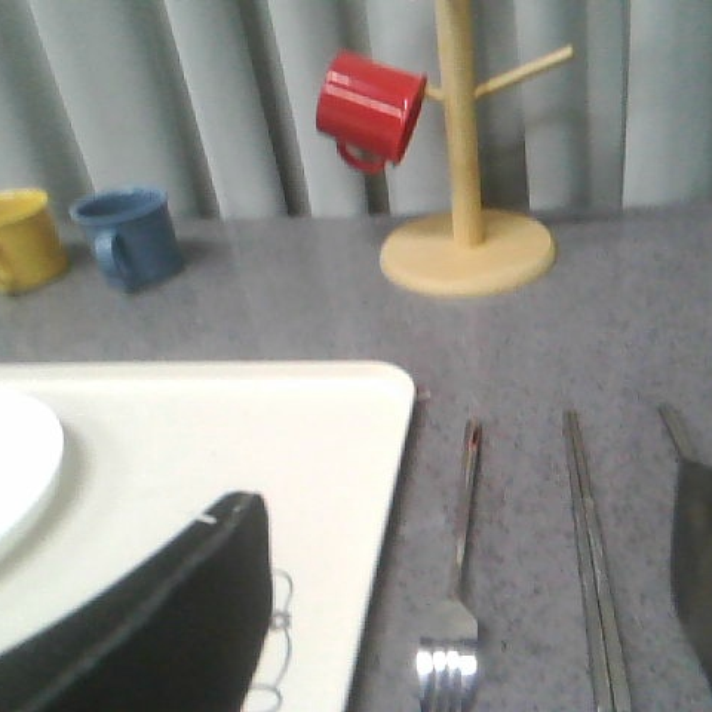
The white plate at <25, 426> sits 17.1 inches from the camera.
The axial distance from the jaws to the slim silver utensil handle at <473, 429> is 11.1 inches.
The silver fork lies roughly 8.6 inches from the fingertips.
The side offset from the fingertips to the white plate at <25, 426> works out to 10.3 inches to the left.
